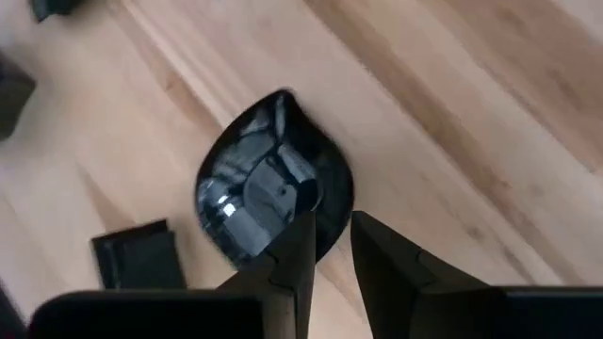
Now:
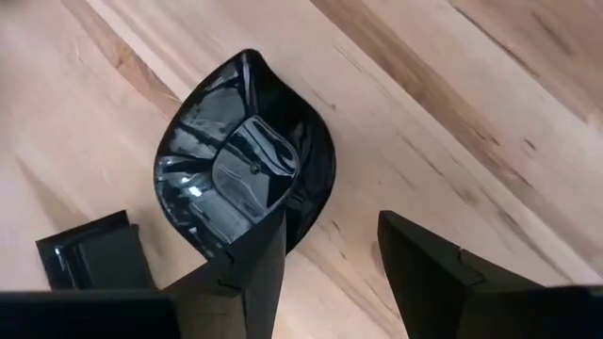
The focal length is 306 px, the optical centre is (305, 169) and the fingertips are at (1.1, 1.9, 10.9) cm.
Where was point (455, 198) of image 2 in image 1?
[463, 233]
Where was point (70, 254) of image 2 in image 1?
[117, 252]
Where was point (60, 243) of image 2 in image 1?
[110, 241]
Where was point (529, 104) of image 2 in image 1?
[539, 153]
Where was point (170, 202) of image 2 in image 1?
[207, 218]
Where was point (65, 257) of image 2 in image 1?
[114, 254]
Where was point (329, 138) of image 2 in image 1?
[348, 170]
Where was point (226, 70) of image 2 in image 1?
[259, 116]
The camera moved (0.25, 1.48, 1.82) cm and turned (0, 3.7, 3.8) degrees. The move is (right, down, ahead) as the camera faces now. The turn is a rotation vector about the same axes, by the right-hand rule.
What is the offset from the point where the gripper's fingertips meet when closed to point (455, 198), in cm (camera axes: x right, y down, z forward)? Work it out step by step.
In image 1: (463, 233)
Lens distortion: small
Without the rotation = (463, 233) rotated by (0, -3.7, -3.8) degrees = (442, 221)
Parallax in y = 221 - 198 = 23 px
Pixels from centre = 221 - 169 = 52 px
Depth = (focal length * move down - pixels from centre * move ahead) / parallax = (306 * 1.48 - 52 * 1.82) / 23 = (452.88 - 94.64) / 23 = 358.24 / 23 = 15.6 cm
Right of the camera = (x - centre x) * depth / focal length = (455 - 305) * 15.6 / 306 = 7.6 cm
Down from the camera = (y - centre y) * depth / focal length = (198 - 169) * 15.6 / 306 = 1.5 cm
Offset = (right, down, depth) - fingertips = (7.6, 1.5, 15.6) - (1.1, 1.9, 10.9) = (6.5, -0.4, 4.7) cm
Is that point where the fingertips would close? no
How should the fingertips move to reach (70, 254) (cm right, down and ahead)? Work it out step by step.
In image 1: (117, 252)
Lens distortion: small
Without the rotation = (117, 252) rotated by (0, -3.7, -3.8) degrees = (95, 269)
Parallax in x = 95 - 70 = 25 px
Pixels from centre = 95 - 305 = -210 px
Depth = (focal length * move right - pixels from centre * move ahead) / parallax = (306 * 0.25 - (-210) * 1.82) / 25 = (76.5 - (-382.2)) / 25 = 458.7 / 25 = 18.3 cm
Right of the camera ≈ -14.3 cm
Down from the camera ≈ 5.2 cm
Offset = (right, down, depth) - fingertips = (-14.3, 5.2, 18.3) - (1.1, 1.9, 10.9) = (-15.4, 3.3, 7.4) cm
Is that point where the fingertips would close? no
